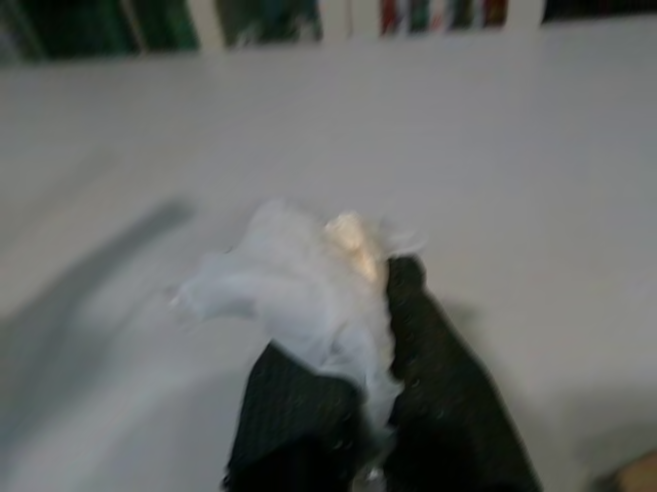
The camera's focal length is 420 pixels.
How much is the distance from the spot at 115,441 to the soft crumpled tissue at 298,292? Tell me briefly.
Just about 11.0 centimeters.
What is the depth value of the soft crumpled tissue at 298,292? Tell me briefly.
About 6.6 centimeters.
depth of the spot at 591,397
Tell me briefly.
Depth: 12.2 centimeters.
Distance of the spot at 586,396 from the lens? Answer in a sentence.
That's 12.3 centimeters.
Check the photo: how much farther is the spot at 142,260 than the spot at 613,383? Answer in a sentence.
That's about 8.7 centimeters.
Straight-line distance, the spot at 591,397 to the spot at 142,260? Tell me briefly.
roughly 19.7 centimeters
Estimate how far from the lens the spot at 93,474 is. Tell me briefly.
12.7 centimeters from the camera.
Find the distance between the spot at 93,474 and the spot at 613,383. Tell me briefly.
Close to 16.0 centimeters.
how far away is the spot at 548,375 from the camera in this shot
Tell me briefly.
Close to 12.9 centimeters.
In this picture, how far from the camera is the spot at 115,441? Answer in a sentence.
It's about 13.5 centimeters away.
